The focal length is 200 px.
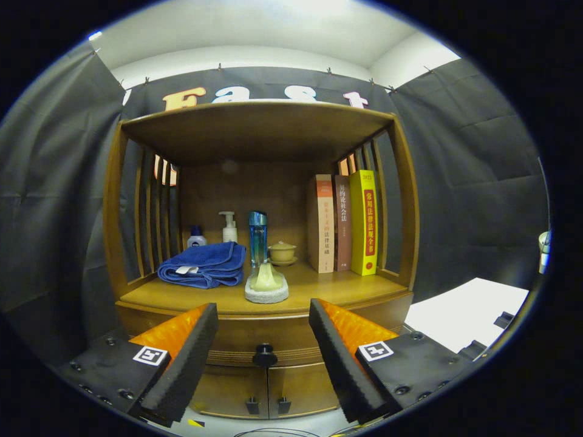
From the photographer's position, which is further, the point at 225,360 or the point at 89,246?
the point at 89,246

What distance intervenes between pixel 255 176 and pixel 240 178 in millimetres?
51

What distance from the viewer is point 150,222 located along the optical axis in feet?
1.291

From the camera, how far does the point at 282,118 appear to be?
0.347 metres

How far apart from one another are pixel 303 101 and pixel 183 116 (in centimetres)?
22.1

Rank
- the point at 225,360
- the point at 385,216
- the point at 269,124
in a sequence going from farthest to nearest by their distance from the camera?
1. the point at 385,216
2. the point at 269,124
3. the point at 225,360

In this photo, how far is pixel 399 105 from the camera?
1.031 m

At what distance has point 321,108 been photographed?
311 millimetres

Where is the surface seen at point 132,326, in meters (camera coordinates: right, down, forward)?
(-0.272, 0.224, 0.215)

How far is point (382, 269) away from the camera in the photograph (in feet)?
1.378

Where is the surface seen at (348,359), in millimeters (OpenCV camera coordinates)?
(29, 70, 64)

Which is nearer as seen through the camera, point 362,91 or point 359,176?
point 359,176

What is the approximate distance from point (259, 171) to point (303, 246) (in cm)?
32.5

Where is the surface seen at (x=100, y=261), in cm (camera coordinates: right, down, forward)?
(-92.3, 23.6, 61.2)

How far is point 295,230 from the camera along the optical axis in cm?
65.9

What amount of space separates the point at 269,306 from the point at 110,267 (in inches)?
11.63

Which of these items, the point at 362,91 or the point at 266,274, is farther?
the point at 362,91

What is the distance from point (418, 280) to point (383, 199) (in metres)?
0.935

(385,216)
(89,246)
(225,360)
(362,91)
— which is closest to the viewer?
(225,360)

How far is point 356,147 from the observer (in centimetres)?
51.2

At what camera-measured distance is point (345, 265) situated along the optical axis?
497 millimetres

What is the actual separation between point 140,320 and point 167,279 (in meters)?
0.145

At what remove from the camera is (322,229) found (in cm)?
48.7
